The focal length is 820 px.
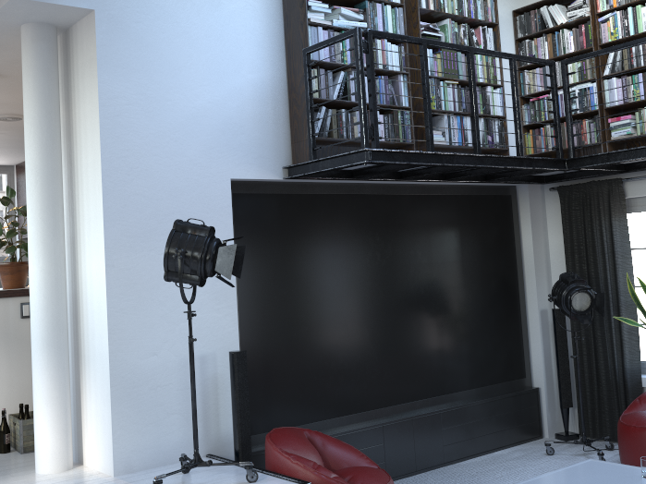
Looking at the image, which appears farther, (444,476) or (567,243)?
(567,243)

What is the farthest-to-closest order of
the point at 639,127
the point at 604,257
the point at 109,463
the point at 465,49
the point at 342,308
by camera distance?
the point at 604,257 → the point at 639,127 → the point at 342,308 → the point at 465,49 → the point at 109,463

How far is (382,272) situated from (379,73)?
1.64 m

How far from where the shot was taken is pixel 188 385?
5564 millimetres

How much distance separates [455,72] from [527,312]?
2527 millimetres

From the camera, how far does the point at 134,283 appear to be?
17.6 feet

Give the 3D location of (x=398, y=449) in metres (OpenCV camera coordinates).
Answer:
(0.62, 1.68, 6.76)

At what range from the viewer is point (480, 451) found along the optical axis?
736cm

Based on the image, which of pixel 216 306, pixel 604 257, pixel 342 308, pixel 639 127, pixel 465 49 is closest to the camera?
pixel 216 306

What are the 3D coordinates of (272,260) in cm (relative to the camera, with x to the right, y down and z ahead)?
(-38, 14, 619)

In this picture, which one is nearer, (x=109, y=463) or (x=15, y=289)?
(x=109, y=463)

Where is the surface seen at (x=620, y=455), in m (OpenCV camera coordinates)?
(2.36, 1.69, 6.62)

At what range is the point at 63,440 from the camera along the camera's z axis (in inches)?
214

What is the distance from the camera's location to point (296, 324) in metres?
6.29

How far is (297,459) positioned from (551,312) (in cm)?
388

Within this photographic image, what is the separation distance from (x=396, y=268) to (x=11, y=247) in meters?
3.26

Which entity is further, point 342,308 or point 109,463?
point 342,308

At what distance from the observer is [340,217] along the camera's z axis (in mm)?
6624

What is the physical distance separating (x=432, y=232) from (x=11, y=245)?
3.65m

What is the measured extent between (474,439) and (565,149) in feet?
9.07

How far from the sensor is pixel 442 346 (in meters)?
7.25

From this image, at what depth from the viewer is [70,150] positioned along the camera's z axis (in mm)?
5661

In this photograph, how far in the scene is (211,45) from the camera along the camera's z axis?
5.82 meters
